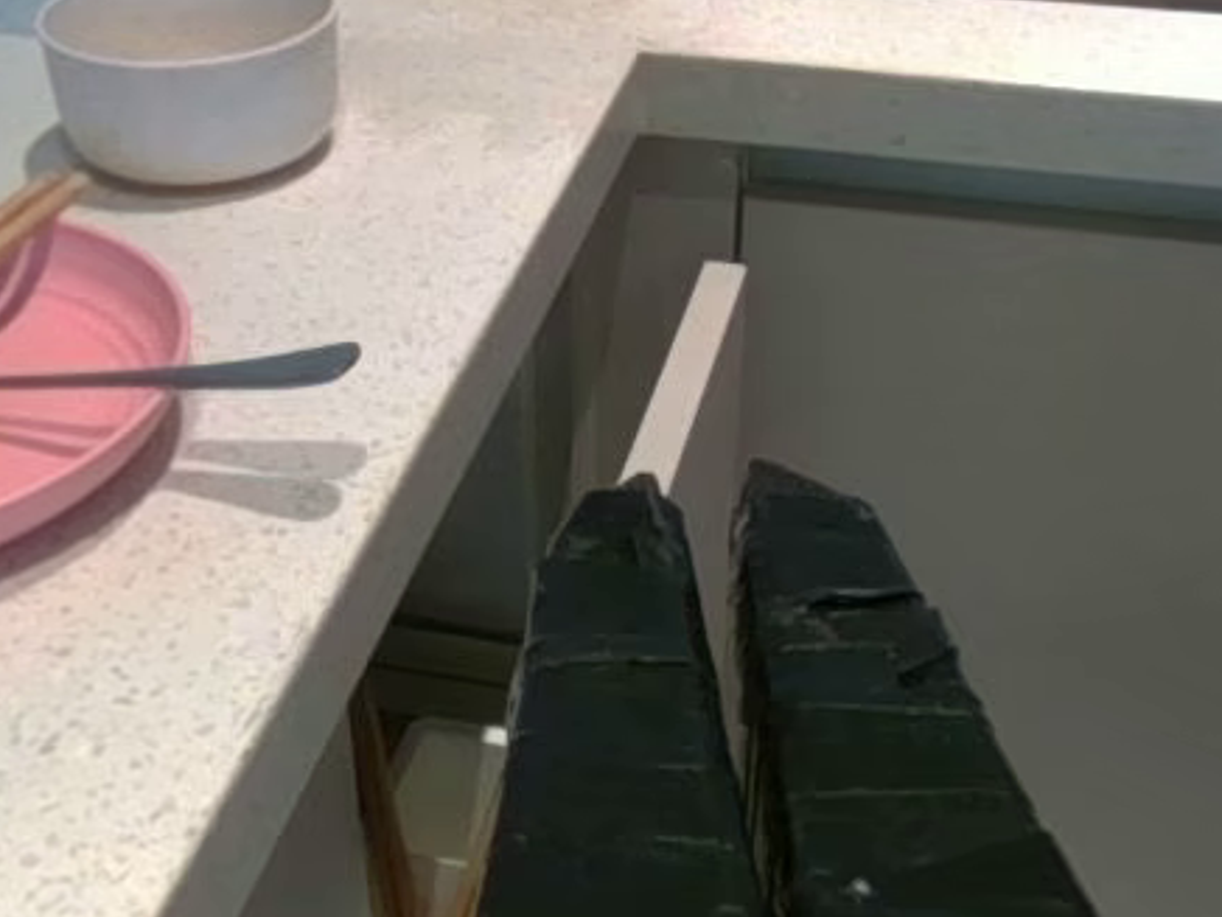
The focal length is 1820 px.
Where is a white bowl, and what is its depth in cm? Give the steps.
Pixel: (177, 102)
Endpoints: (51, 72), (334, 72)
Size in pixels = 334 - 51 = 283 px
Physical size ≈ 10.2 cm
Depth = focal length · physical size / size in pixels = 1820 · 10.2 / 283 = 65.6 cm
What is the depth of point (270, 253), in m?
0.636
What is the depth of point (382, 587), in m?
0.523
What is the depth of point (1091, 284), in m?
0.831
